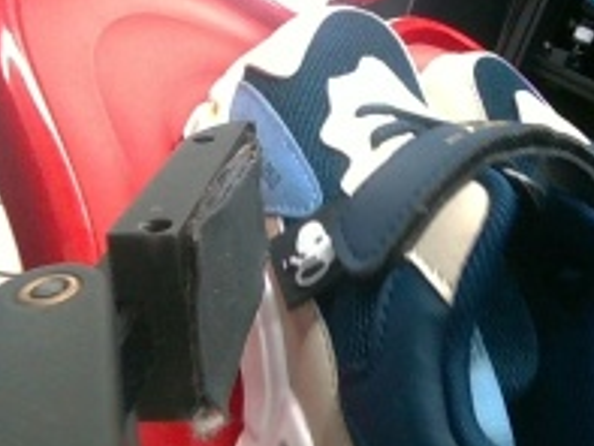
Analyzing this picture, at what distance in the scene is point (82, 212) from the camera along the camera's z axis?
0.596 ft

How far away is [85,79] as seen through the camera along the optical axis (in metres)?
0.211

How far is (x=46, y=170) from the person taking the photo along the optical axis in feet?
0.599

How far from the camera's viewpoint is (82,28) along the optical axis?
8.69 inches

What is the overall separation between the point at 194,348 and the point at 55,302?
17 millimetres

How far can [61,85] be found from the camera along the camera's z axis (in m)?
0.203

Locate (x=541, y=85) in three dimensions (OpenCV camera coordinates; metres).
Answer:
(0.556, -0.312, 1.413)

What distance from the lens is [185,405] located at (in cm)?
8.7

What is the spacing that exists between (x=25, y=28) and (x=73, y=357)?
16.6 cm

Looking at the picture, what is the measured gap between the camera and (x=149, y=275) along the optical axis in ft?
0.262

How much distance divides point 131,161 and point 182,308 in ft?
0.431

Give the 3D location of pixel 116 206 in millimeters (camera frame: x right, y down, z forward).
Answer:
(-49, -5, 190)

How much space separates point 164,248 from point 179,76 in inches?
6.80

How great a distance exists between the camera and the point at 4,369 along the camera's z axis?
0.066 m

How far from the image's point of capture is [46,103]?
19.3 cm

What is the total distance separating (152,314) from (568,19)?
1.516 m

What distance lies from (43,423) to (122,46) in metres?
0.189

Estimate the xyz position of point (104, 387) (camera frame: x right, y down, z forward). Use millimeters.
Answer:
(-17, 15, 63)
